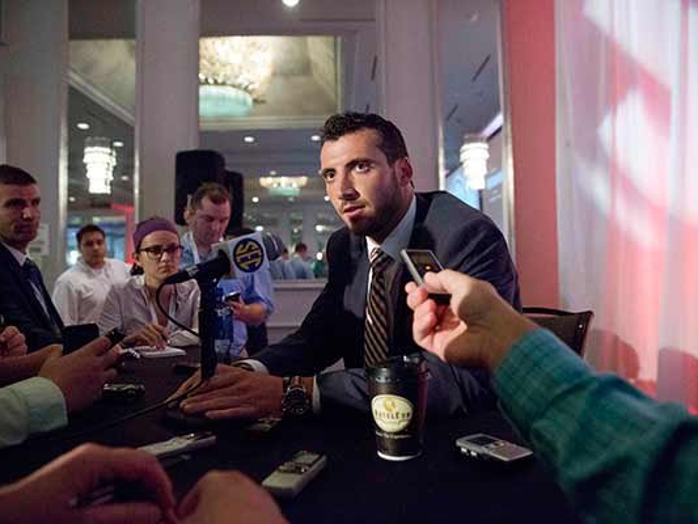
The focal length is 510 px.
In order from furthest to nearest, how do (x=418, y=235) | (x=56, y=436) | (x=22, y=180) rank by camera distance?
(x=22, y=180) → (x=418, y=235) → (x=56, y=436)

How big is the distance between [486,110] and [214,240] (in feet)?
7.29

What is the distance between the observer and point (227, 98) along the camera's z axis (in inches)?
155

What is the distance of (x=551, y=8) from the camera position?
358 centimetres

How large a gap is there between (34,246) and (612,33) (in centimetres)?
410

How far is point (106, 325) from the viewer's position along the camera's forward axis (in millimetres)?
2472

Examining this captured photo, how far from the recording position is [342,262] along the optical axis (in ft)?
6.20

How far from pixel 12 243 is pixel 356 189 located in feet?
6.23

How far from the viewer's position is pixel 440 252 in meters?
1.50

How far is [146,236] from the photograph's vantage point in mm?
2539

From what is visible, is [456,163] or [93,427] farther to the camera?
[456,163]

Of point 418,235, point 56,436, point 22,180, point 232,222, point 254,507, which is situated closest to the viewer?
point 254,507

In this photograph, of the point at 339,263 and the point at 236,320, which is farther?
the point at 236,320

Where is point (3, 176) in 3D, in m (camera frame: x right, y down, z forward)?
(-1.72, -0.43, 2.57)

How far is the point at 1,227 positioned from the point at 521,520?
273cm

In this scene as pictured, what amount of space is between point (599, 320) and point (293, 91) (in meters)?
2.81

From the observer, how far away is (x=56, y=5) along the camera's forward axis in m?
3.92

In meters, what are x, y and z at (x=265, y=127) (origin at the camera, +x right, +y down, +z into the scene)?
(-0.67, -1.08, 4.10)

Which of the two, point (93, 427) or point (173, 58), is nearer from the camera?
point (93, 427)

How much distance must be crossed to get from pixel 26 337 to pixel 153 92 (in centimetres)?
223

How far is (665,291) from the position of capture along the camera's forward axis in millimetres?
2246

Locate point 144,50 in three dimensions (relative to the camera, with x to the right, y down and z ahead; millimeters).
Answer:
(-1471, -1525, 3700)

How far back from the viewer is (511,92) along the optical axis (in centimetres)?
359
